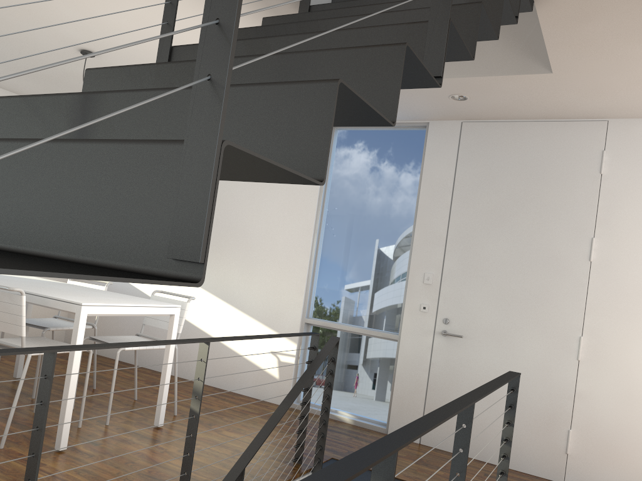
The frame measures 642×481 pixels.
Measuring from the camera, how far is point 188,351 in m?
4.69

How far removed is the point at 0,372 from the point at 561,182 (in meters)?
4.07

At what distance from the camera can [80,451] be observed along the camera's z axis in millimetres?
2734

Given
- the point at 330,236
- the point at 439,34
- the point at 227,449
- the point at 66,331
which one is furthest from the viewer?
the point at 66,331

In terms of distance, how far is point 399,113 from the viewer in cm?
382

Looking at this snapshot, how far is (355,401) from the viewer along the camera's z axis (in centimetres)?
405

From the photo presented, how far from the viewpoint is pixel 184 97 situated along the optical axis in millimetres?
996

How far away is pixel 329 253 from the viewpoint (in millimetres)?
4233

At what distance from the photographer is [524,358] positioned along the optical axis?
3.45 metres

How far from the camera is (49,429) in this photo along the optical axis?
2.98 metres

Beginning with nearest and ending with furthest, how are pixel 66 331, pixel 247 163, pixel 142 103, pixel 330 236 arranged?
1. pixel 142 103
2. pixel 247 163
3. pixel 330 236
4. pixel 66 331

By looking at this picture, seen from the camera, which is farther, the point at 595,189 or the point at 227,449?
the point at 595,189

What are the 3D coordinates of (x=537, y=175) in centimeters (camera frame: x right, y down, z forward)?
(137, -51, 351)

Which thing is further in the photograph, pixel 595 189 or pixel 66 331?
pixel 66 331

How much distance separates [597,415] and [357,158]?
234 cm

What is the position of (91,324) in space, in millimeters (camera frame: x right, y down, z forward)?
(-1606, 485, 3896)

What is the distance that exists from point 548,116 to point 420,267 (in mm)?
1249

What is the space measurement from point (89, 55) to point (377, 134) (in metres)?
3.77

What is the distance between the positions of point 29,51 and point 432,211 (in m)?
2.85

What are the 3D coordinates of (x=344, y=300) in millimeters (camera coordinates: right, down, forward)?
(175, 342, 4134)

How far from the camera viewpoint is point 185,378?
467 cm

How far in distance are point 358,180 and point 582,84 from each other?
1.70 m

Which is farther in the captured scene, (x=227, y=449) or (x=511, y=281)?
(x=511, y=281)
